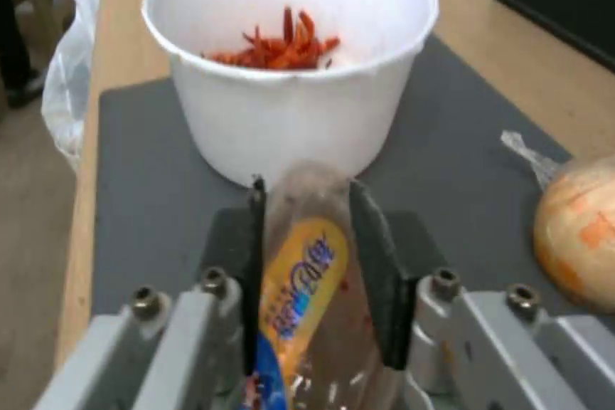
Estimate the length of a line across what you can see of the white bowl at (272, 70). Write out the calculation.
Real span: about 17.2 cm
Endpoints: (170, 70), (410, 70)
Span in the image = 410 - 170 = 240 px
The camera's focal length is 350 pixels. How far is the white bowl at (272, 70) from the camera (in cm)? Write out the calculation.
Depth = focal length * real span / span in the image = 350 * 17.2 / 240 = 25.1 cm
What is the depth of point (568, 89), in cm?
35.2
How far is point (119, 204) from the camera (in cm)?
28.3
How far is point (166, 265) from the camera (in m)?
0.246
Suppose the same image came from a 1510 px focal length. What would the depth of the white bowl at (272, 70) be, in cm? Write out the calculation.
Depth = focal length * real span / span in the image = 1510 * 17.2 / 240 = 108.2 cm
